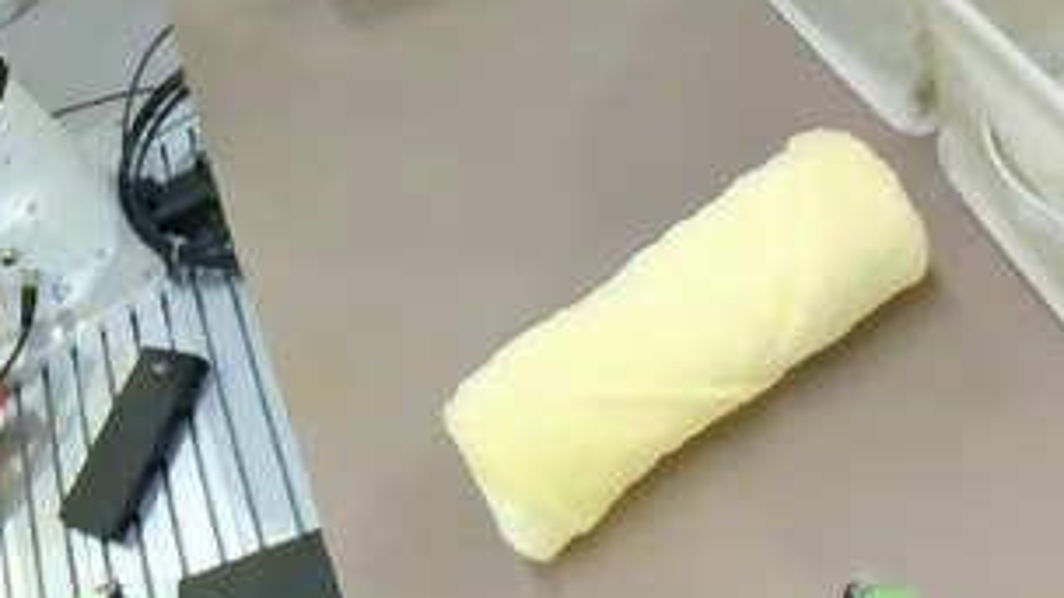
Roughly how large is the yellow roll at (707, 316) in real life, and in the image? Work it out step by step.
Real size ≈ 21.8 cm
Edge pixels: (482, 488), (894, 174)
Size in pixels = sqrt((894 - 482)^2 + (488 - 174)^2) = 518 px
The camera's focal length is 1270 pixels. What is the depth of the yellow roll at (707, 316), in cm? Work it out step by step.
Depth = focal length * real size / size in pixels = 1270 * 21.8 / 518 = 53.4 cm
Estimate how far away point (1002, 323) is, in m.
0.528
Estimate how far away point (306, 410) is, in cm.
66.8
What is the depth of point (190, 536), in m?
0.848
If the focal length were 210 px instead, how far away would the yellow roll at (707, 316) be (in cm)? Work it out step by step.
Depth = focal length * real size / size in pixels = 210 * 21.8 / 518 = 8.8 cm
